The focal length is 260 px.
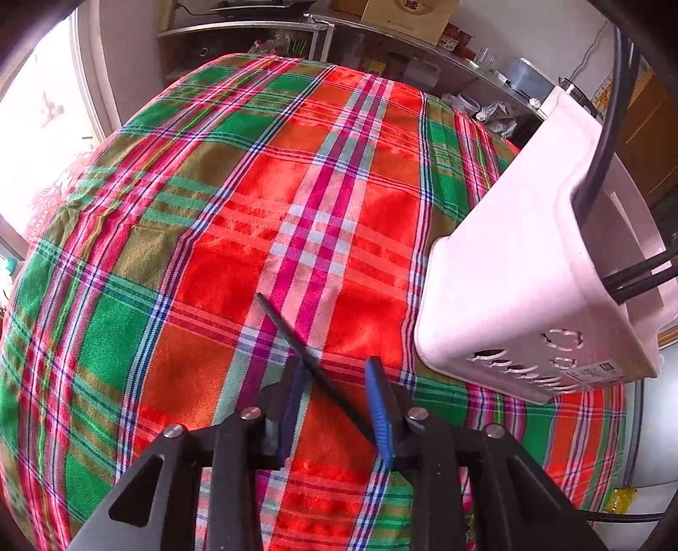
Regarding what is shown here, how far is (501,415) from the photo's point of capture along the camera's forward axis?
137mm

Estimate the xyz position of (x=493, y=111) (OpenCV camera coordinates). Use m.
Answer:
(0.751, -0.884, 0.834)

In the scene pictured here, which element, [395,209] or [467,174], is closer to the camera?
[395,209]

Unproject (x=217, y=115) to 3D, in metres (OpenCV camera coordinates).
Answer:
(-0.111, -0.170, 0.183)

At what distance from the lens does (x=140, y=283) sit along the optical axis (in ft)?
0.387

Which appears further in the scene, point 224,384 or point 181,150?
point 181,150

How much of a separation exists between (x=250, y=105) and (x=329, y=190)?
0.472 ft

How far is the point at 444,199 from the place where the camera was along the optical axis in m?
0.192

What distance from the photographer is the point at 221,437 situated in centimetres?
6.4

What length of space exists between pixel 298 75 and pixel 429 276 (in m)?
0.296

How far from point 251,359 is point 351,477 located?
3.12 inches

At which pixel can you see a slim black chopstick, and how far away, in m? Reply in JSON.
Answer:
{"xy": [293, 334], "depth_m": 0.128}

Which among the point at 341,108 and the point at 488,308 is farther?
the point at 341,108

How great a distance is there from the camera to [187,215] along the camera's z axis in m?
0.139

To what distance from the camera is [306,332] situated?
13.0 cm

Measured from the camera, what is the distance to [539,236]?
2.73 inches

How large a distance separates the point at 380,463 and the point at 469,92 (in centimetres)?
149.6

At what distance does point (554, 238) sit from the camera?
0.061 m
